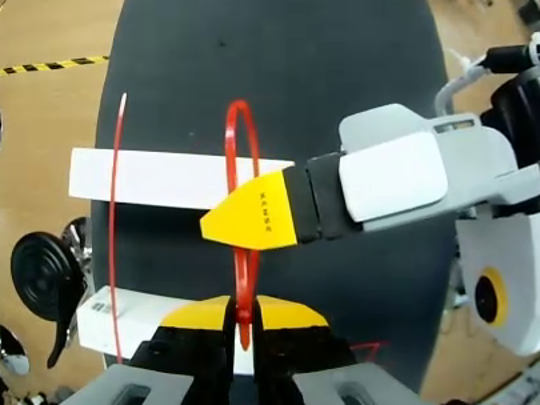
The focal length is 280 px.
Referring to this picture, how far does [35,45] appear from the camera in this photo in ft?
3.20

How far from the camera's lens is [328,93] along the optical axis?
452 mm

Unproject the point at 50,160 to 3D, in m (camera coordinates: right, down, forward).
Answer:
(-1.052, -0.178, 1.046)

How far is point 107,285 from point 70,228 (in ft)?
2.94

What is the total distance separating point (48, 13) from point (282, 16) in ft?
5.21

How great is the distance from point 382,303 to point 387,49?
0.49 m

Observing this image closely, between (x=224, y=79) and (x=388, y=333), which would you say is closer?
(x=224, y=79)

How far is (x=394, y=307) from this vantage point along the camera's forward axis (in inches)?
19.24

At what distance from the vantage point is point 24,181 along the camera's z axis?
3.347ft

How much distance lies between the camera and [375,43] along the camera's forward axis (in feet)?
1.53

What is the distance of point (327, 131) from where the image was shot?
0.45 metres

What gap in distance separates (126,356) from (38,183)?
122.7 centimetres

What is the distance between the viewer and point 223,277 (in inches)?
16.93

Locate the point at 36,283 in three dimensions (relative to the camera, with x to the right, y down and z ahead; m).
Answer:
(-0.771, 0.299, 0.683)

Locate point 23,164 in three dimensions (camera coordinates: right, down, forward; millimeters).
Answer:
(-1239, -159, 1014)

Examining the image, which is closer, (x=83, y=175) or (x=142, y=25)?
(x=83, y=175)

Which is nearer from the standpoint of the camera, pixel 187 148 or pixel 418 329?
pixel 187 148

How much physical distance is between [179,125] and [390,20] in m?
0.49

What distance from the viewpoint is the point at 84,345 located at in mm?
291

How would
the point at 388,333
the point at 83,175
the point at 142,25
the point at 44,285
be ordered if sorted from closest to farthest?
the point at 83,175, the point at 142,25, the point at 388,333, the point at 44,285

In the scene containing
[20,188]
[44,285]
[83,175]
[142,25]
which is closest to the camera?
[83,175]

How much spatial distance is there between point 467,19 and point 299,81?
2220 millimetres

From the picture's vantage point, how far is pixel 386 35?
47.1 centimetres
